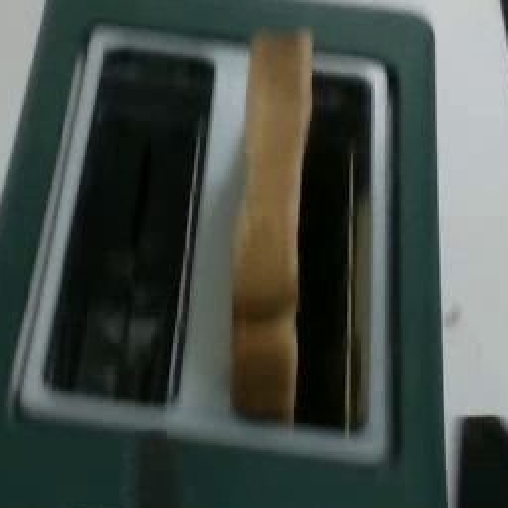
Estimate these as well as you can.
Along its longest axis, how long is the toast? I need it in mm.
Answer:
100 millimetres.
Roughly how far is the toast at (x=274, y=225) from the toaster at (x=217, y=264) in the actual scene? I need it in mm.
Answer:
50 millimetres.
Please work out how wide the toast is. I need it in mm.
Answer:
14 millimetres.
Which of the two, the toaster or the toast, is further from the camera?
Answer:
The toaster.
